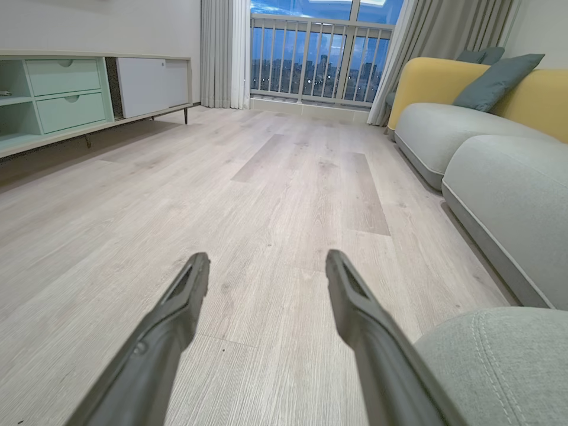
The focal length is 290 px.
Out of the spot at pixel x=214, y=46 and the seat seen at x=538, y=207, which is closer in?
The seat seen at x=538, y=207, I think.
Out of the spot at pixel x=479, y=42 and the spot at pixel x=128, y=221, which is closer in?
The spot at pixel x=128, y=221, I think.
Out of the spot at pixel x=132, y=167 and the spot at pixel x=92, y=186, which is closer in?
The spot at pixel x=92, y=186, I think.
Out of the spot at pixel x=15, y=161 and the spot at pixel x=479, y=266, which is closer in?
The spot at pixel x=479, y=266, I think.
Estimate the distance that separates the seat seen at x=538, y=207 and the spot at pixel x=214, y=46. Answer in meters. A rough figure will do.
3.5 meters or so.
